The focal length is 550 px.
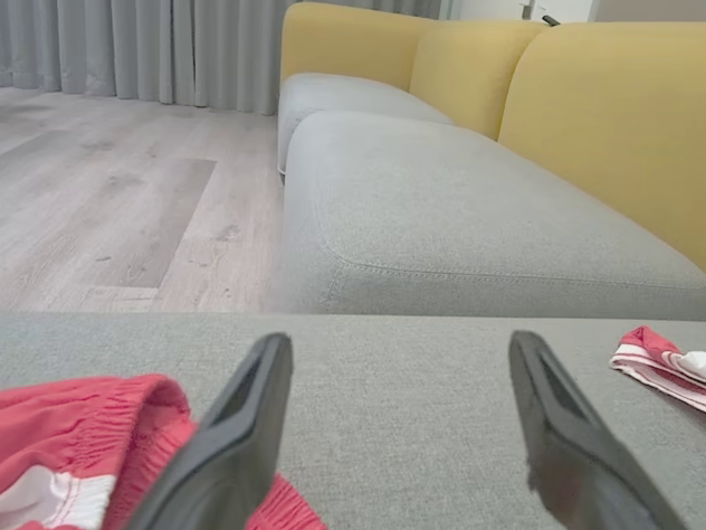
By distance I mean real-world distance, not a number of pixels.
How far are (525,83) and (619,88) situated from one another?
1.489ft

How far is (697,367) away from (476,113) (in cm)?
154.2

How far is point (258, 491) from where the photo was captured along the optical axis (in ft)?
0.263

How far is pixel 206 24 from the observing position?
3.307 meters

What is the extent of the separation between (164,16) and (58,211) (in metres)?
2.140

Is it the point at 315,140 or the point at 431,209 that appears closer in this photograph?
the point at 431,209

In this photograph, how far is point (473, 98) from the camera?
69.98 inches

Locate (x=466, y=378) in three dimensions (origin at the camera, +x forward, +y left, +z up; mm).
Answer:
(322, -69, -69)

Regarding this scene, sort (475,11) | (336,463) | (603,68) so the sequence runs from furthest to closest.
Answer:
1. (475,11)
2. (603,68)
3. (336,463)

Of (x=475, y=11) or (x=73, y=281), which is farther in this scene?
(x=475, y=11)

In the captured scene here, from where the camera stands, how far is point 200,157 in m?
2.287

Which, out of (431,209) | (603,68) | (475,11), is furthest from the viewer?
(475,11)

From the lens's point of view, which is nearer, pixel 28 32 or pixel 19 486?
pixel 19 486

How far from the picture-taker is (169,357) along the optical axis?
0.327 metres

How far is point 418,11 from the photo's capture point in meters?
3.411

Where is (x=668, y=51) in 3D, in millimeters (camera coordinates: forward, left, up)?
(925, -548, 371)

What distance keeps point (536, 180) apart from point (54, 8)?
3215mm

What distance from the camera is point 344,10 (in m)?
2.741

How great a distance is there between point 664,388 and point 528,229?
403 millimetres

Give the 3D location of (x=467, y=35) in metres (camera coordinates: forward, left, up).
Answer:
(1.914, -0.399, 0.792)

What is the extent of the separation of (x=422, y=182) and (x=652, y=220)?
40.7cm

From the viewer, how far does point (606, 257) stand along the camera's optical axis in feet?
2.198

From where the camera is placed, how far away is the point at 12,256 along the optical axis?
4.140ft
